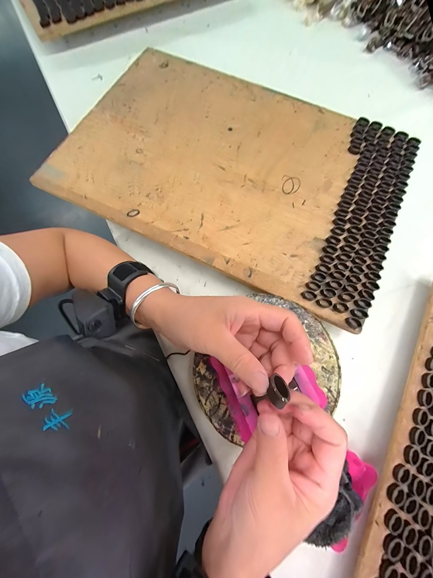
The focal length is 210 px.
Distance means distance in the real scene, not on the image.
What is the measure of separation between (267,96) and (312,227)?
11.56 inches

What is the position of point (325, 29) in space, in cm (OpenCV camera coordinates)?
(27.4, -65.4, 53.4)

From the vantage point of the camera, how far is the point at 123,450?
0.182m

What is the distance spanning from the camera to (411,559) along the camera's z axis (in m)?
0.238

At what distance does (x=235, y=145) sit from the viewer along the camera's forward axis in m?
0.390

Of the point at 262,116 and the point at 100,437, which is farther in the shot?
the point at 262,116

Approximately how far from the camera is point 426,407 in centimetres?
28.1

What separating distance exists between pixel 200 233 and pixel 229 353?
0.236 metres

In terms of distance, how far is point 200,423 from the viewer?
0.322 m

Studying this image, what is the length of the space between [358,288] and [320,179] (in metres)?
0.201

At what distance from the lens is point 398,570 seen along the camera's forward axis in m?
0.237

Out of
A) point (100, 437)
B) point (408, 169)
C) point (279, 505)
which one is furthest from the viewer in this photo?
point (408, 169)

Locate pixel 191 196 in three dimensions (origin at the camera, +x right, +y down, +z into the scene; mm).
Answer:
(-42, -157, 361)

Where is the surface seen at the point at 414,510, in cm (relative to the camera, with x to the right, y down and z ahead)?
(23.4, 26.1, 25.0)

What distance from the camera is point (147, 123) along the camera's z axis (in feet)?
1.293

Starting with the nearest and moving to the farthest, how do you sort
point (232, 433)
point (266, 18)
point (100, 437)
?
1. point (100, 437)
2. point (232, 433)
3. point (266, 18)

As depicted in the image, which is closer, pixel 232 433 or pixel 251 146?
pixel 232 433

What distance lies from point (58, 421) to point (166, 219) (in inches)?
11.59

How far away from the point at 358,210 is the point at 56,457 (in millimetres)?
470

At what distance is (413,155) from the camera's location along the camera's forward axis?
38.1 cm

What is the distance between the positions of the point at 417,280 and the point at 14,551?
548mm

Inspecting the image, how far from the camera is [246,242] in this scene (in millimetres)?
344
